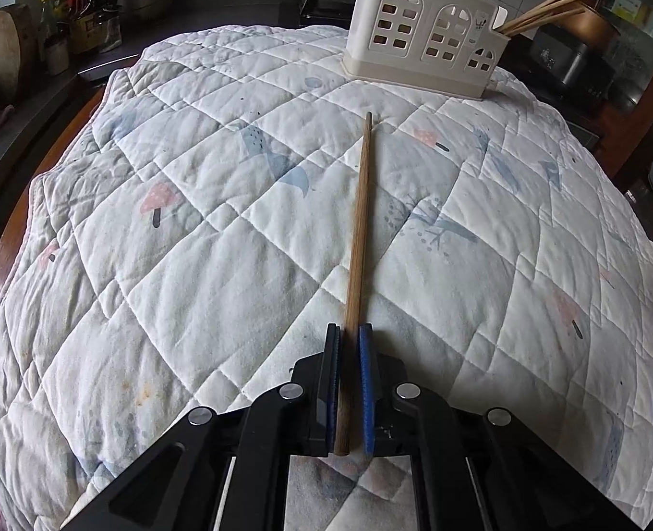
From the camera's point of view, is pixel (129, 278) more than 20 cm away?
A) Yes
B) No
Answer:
B
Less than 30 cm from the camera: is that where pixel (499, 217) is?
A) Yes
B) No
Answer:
A
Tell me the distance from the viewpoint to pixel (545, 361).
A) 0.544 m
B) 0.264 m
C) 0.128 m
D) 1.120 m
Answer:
C
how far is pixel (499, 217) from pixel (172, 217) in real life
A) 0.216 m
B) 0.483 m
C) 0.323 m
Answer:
A
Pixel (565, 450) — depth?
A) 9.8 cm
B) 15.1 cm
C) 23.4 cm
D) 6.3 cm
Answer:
A
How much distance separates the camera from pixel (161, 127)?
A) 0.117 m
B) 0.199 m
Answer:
B
